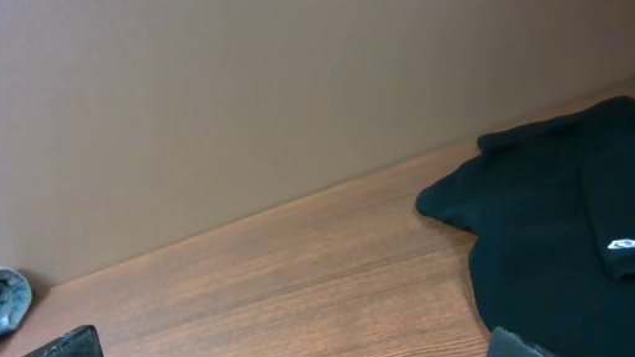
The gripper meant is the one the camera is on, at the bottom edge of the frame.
Input: Forward gap along the gripper's axis between gripper tips and the small white logo @ (x=624, y=243)?
Output: 192mm
Input: Should the hand be moved left or right to match up with the small white logo @ (x=624, y=243)?
Output: right
Input: What is the lateral distance, with direction, from the gripper tips to the dark cloth @ (x=575, y=197)?
Output: 251mm to the right
Input: From the tips of the fingers, how far forward along the approach axis is the dark cloth @ (x=575, y=197)?
Output: 268mm
